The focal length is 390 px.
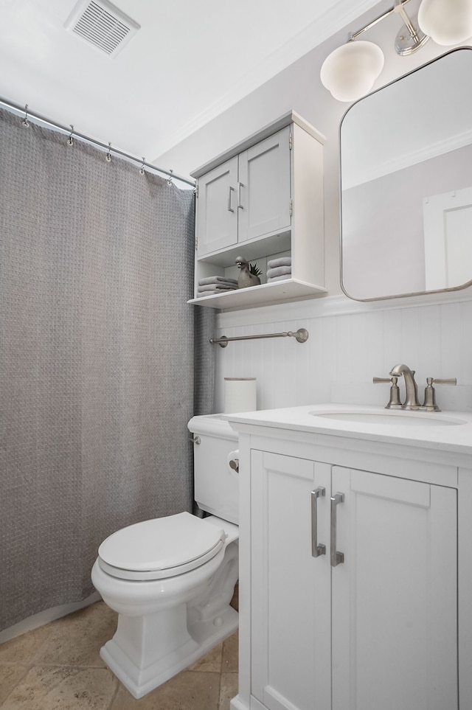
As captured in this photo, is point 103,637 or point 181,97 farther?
point 181,97

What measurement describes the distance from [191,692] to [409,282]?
1.48m

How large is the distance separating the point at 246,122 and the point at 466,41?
103 cm

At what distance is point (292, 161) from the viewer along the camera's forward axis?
4.85ft

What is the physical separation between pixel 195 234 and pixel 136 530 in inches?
53.0

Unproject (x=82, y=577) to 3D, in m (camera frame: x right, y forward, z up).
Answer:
(-0.62, 1.56, -0.90)

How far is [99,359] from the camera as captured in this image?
1.65 metres

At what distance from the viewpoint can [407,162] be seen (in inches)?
51.9

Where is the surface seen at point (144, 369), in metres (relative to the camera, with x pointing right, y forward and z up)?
(-0.43, 1.80, -0.07)

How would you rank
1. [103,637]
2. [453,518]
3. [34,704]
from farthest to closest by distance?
1. [103,637]
2. [34,704]
3. [453,518]

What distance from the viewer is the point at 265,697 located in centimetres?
100

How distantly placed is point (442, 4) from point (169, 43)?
1136 millimetres

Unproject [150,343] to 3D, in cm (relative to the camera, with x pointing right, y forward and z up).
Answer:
(-41, 183, 6)

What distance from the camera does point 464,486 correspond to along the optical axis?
682mm

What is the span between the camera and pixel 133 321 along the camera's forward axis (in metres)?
1.77

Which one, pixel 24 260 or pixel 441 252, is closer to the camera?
pixel 441 252

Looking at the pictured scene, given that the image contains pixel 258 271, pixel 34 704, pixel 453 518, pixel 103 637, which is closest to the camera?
pixel 453 518

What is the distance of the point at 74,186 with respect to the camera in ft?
5.29

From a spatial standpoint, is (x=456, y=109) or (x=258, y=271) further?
(x=258, y=271)

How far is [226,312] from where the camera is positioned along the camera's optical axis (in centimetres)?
204

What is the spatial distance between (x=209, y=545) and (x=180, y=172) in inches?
81.5

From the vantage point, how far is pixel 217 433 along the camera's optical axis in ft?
5.48

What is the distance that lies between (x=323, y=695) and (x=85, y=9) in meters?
2.40
